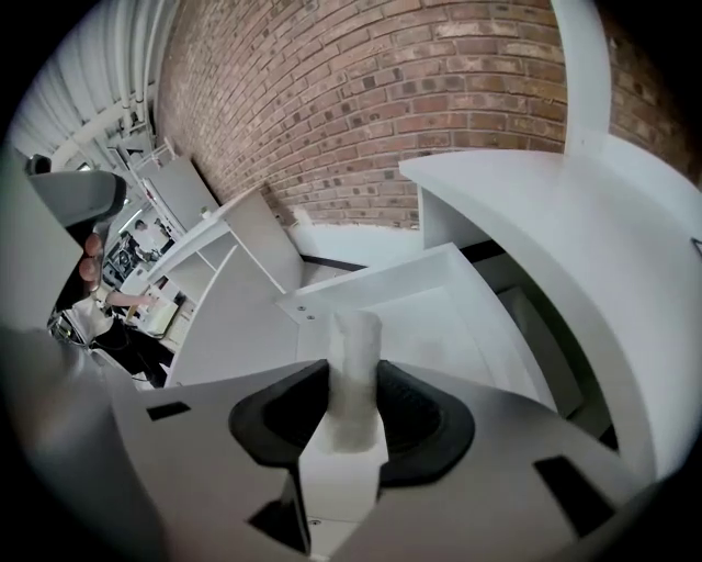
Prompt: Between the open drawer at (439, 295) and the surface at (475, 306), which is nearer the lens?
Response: The surface at (475, 306).

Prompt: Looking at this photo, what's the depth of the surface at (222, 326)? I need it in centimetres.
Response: 15.2 cm.

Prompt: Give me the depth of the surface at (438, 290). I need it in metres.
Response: 0.259 m.

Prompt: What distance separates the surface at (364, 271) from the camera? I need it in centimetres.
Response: 23.8 cm.

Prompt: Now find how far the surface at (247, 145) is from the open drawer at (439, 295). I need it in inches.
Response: 52.3 in.

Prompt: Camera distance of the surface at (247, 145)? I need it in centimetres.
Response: 78.8 cm.

